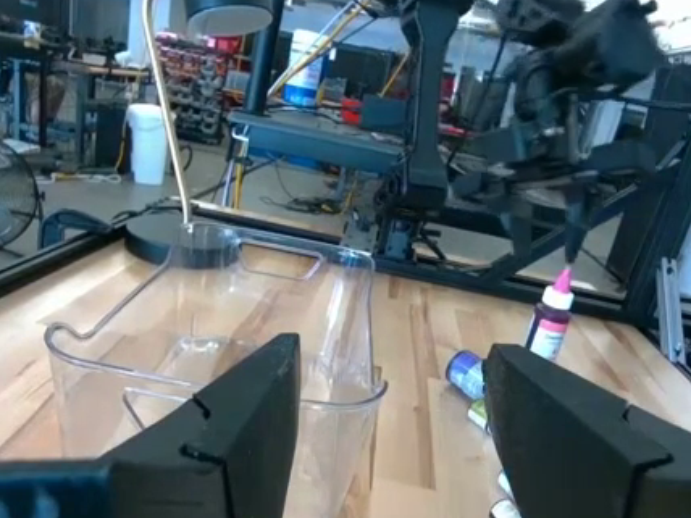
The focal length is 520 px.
790 cm — is the spot at x=121, y=165 closer than that to the camera? Yes or no?

yes

How much more distant than the spot at x=10, y=501 is the spot at x=528, y=386? No need to be exact.

approx. 5 cm

What's the range from the camera to the spot at x=92, y=102? No need to be exact.

approx. 349 cm

